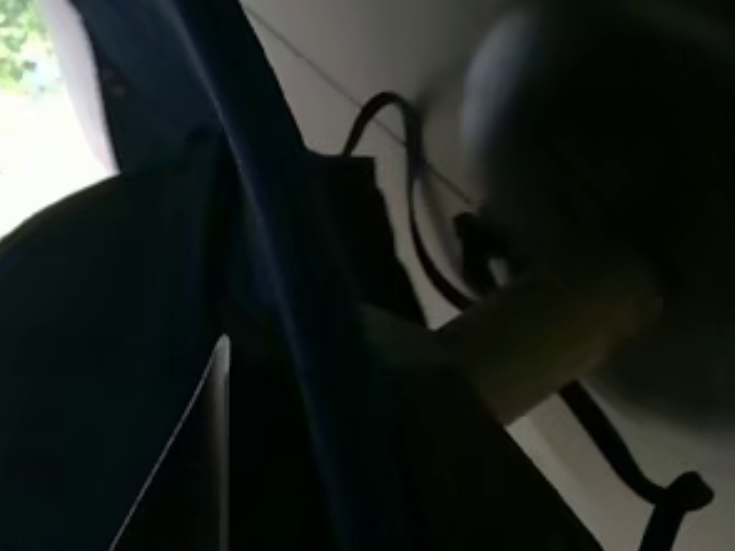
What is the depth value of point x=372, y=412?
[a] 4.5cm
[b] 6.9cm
b

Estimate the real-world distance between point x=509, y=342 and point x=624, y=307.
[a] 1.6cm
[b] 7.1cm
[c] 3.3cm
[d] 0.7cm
c

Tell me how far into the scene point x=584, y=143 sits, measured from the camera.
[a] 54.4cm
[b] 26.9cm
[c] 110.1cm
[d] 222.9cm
b

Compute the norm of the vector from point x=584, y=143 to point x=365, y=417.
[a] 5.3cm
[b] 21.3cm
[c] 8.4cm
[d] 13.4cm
b

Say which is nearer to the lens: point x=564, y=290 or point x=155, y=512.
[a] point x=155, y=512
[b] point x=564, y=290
a

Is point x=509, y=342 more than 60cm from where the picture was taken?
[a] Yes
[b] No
b

